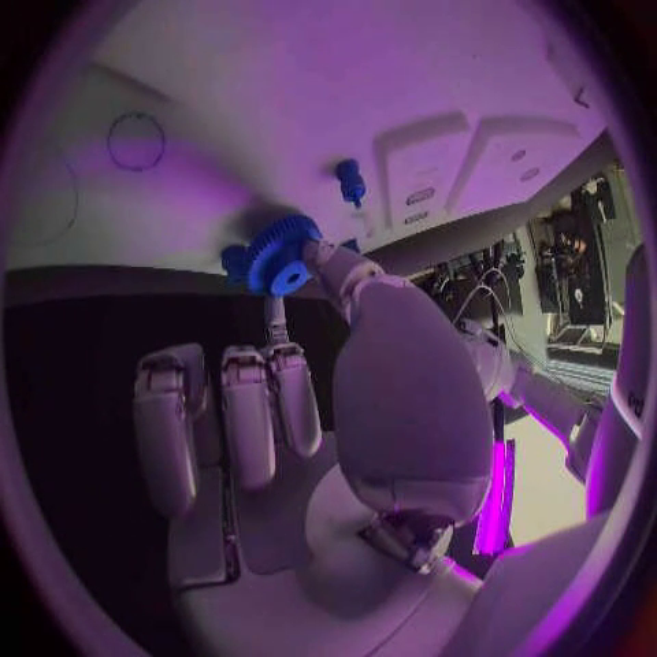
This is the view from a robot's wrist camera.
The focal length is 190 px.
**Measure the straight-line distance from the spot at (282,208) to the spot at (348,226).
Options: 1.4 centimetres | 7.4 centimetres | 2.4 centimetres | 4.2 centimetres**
7.4 centimetres

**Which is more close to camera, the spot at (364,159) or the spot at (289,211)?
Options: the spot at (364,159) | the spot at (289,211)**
the spot at (364,159)

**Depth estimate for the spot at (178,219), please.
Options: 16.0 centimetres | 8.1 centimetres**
8.1 centimetres

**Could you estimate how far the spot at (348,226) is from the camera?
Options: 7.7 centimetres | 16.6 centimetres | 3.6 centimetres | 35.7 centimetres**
16.6 centimetres

